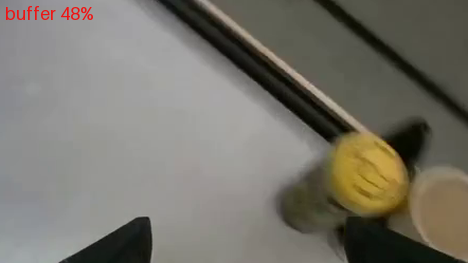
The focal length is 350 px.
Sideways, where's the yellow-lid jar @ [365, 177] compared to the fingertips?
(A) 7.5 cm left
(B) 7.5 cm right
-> B
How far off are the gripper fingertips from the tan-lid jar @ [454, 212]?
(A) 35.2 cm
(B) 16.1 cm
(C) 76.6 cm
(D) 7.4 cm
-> B
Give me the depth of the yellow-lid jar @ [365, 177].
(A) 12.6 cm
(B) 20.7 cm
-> B
